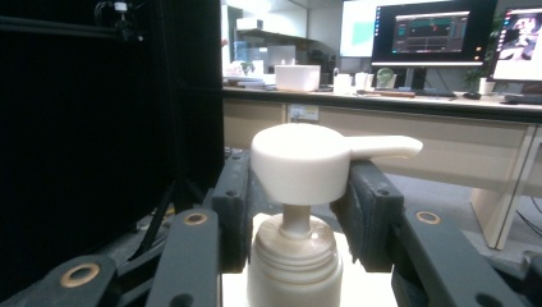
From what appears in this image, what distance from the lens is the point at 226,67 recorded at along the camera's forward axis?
2013mm

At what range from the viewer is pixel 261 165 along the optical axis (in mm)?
80

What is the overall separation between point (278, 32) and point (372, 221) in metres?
5.267

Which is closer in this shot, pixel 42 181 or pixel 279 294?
pixel 279 294

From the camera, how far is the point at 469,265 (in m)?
0.054

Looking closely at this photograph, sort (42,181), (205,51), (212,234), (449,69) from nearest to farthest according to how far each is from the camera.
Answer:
(212,234)
(42,181)
(205,51)
(449,69)

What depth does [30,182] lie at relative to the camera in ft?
3.268

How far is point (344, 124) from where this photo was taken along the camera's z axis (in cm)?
158.1

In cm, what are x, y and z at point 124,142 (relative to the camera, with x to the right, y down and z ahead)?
(-67.3, -4.9, 127.8)

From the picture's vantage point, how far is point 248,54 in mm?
5235

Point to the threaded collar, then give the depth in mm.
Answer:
(294, 251), 82 mm

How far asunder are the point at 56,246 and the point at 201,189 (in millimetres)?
647

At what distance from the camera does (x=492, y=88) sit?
1.566 metres

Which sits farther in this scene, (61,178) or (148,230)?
(148,230)

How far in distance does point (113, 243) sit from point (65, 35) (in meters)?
1.096

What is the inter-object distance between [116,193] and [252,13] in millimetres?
4611

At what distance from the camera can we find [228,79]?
6.243 ft

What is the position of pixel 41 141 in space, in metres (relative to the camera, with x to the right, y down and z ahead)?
(-0.828, -0.043, 0.997)
